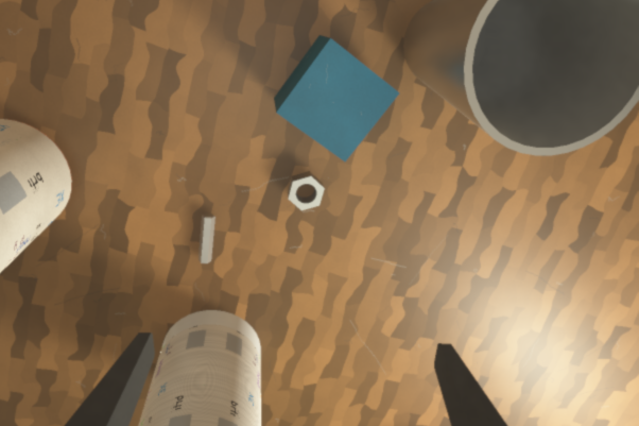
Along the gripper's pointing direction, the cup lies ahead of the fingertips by 13.3 centimeters.
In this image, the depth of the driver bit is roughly 28.2 centimeters.
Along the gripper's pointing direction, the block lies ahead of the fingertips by 12.6 centimeters.
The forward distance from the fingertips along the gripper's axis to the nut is 15.7 centimeters.
